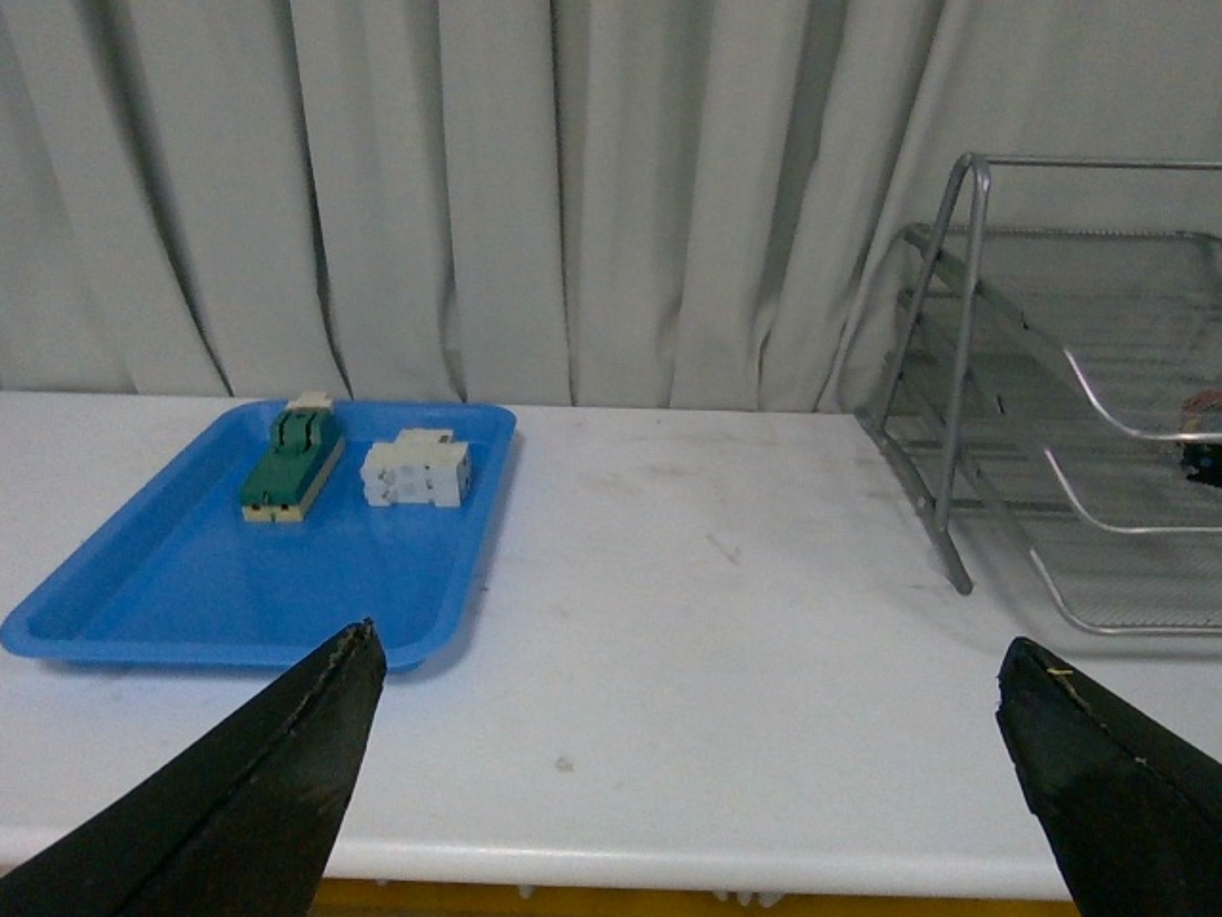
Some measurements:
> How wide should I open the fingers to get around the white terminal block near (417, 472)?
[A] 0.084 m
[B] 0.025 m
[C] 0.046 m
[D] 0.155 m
[A] 0.084 m
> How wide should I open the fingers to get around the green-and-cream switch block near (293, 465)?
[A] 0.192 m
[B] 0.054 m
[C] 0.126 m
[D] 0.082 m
[B] 0.054 m
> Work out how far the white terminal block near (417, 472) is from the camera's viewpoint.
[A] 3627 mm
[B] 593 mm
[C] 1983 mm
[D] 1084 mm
[B] 593 mm
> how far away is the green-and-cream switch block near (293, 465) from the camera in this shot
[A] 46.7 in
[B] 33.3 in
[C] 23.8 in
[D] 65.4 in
[C] 23.8 in
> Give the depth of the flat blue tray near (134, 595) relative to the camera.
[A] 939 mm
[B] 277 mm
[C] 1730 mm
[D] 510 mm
[D] 510 mm
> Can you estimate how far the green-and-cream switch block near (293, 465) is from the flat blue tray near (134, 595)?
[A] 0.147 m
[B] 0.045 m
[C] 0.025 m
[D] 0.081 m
[A] 0.147 m
